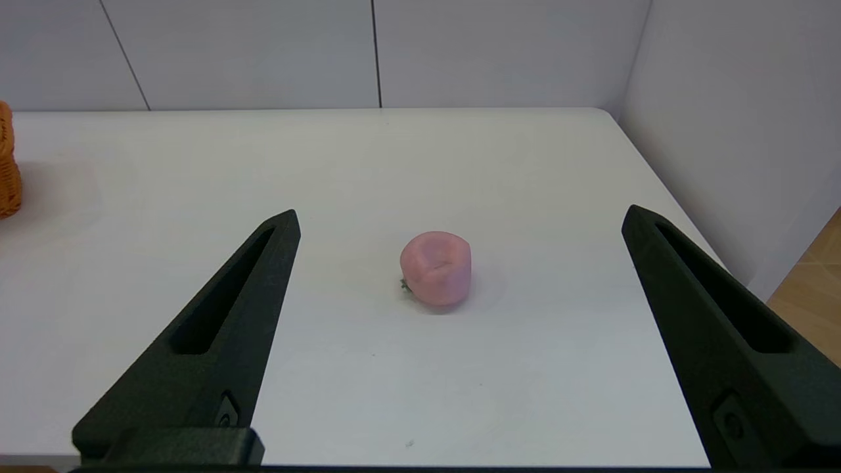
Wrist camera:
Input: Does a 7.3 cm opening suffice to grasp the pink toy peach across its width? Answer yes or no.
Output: yes
